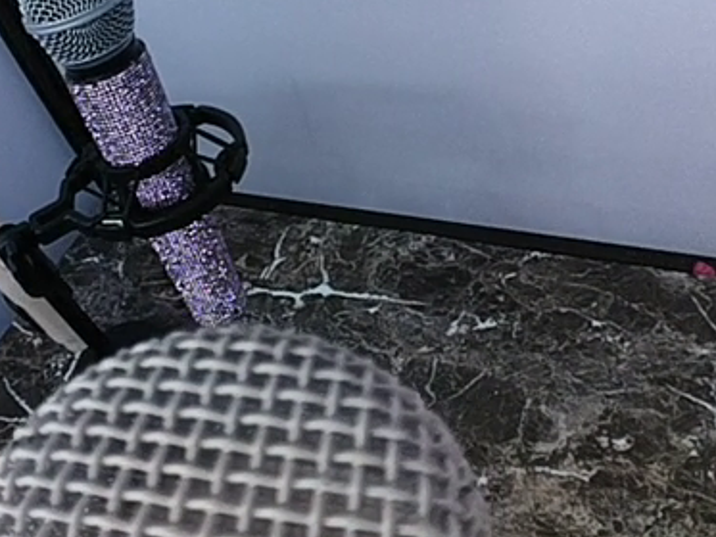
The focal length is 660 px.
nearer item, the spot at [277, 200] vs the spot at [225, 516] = the spot at [225, 516]
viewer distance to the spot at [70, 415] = 7.4 centimeters
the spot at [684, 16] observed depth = 40.1 centimeters
